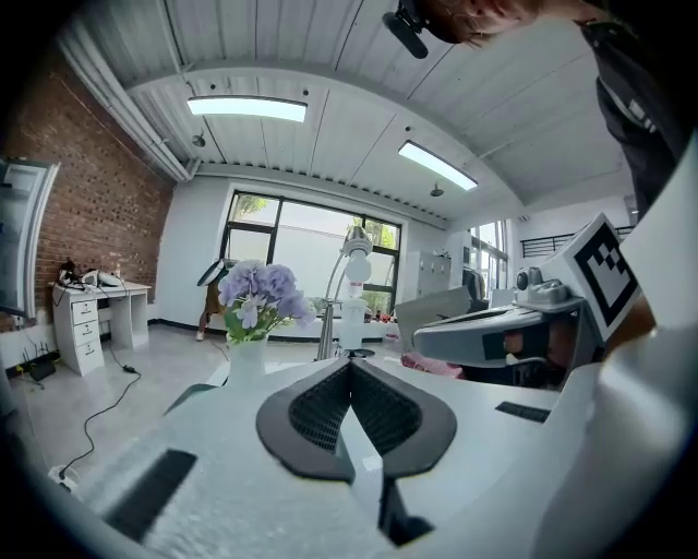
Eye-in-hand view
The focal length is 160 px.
Looking through the camera, the point at (442, 171) is about 1.63 m away.
The distance from the camera to the point at (289, 285) comes out to 0.20 m.
From the lens, the point at (207, 319) is about 2.02 m away.
A string stretched from the point at (326, 265) to the point at (207, 319) would measure 2.22 m.
The image puts the point at (223, 193) at a depth of 2.23 m.
The range from the camera to the point at (366, 292) is 3.44 m.
